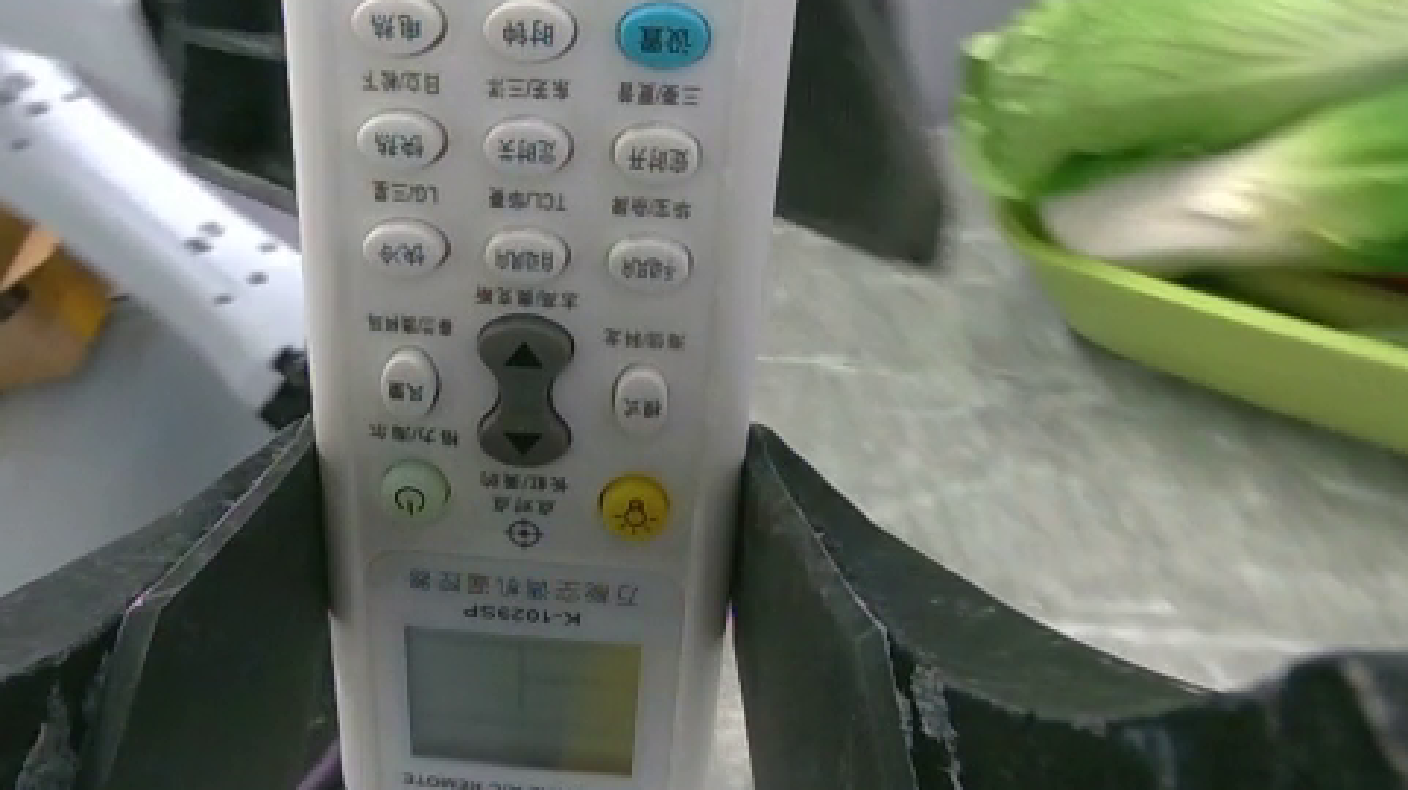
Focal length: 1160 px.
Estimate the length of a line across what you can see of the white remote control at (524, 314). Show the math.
Actual size: about 4.8 cm
Edge pixels: (308, 314), (762, 314)
Apparent size = 762 - 308 = 454 px
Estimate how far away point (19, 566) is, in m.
0.737
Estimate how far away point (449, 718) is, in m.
0.141
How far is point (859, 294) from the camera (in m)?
0.646
